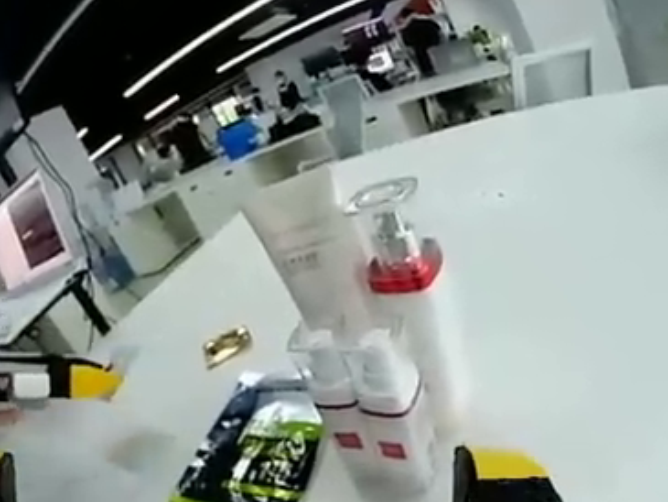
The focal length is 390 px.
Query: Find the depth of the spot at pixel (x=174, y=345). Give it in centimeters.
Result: The spot at pixel (x=174, y=345) sits about 51.2 cm away.
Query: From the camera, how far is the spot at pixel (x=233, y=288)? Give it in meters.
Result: Looks like 0.622 m.
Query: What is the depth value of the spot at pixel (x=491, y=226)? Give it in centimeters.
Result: Its depth is about 48.2 cm.
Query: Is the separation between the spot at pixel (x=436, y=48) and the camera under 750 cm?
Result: Yes
